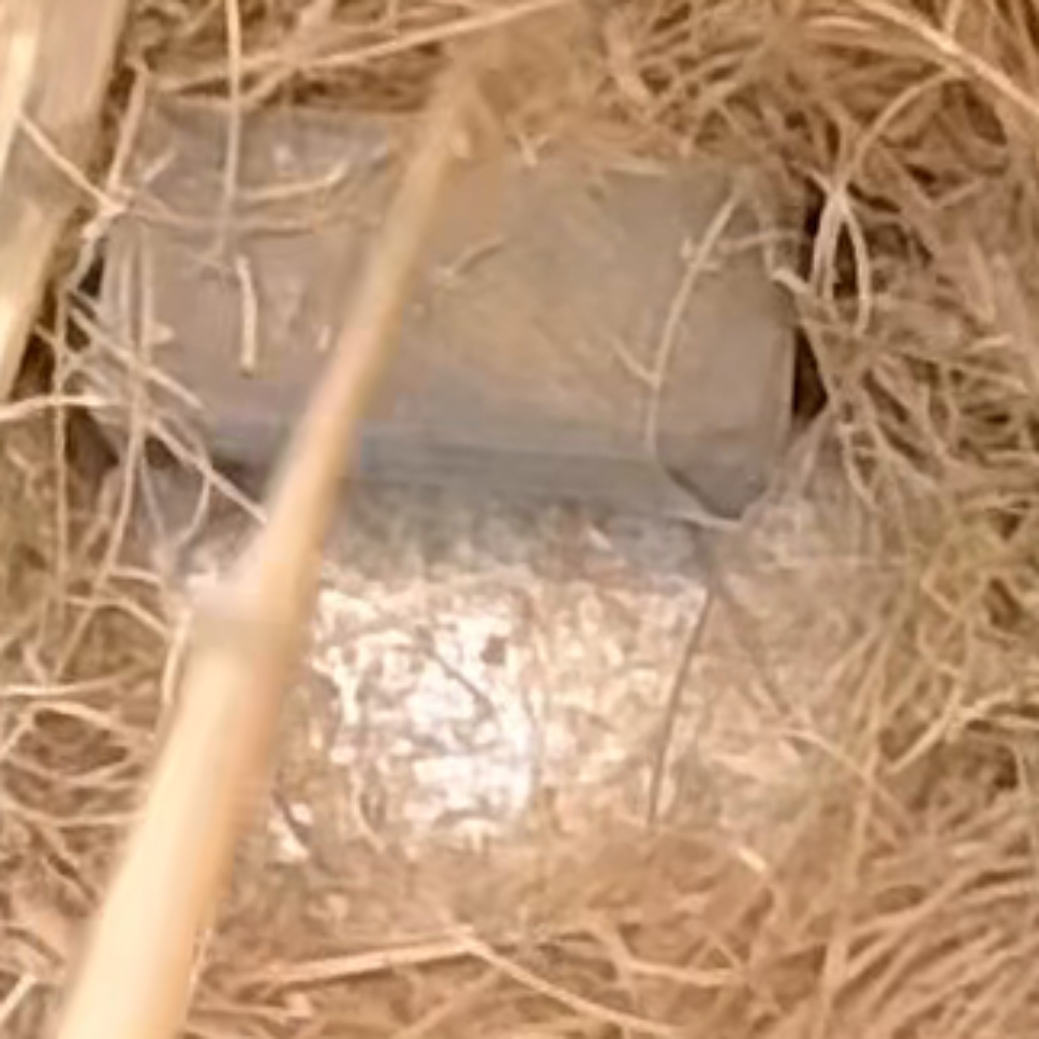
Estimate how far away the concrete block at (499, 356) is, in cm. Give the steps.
Opposite edges: (99, 276), (798, 342)
Real size ≈ 21.3 cm
Size in pixels = sqrt((798 - 99)^2 + (342 - 276)^2) = 702 px
Focal length ≈ 2280 px
Depth = focal length * real size / size in pixels = 2280 * 21.3 / 702 = 69.2 cm
